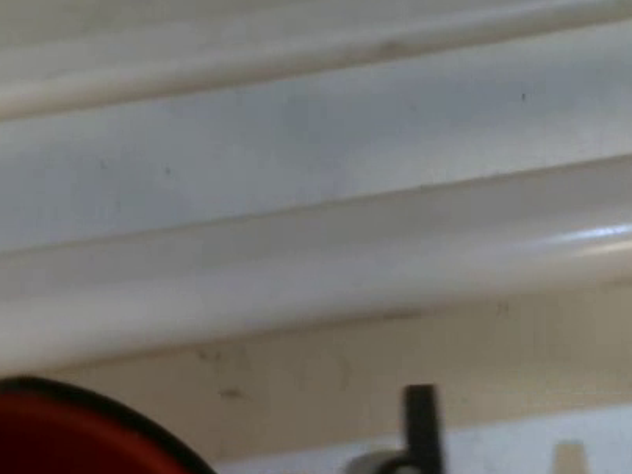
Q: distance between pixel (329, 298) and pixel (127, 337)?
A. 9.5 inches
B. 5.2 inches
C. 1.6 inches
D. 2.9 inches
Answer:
C. 1.6 inches
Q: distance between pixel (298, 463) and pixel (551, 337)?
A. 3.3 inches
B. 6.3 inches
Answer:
A. 3.3 inches
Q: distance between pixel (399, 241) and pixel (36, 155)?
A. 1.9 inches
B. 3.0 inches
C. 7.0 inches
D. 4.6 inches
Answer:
C. 7.0 inches
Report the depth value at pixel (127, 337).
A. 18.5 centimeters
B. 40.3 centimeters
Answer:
A. 18.5 centimeters
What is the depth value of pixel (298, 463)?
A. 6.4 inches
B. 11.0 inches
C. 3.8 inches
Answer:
B. 11.0 inches
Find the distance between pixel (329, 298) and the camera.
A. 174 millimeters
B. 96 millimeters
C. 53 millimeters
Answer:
A. 174 millimeters
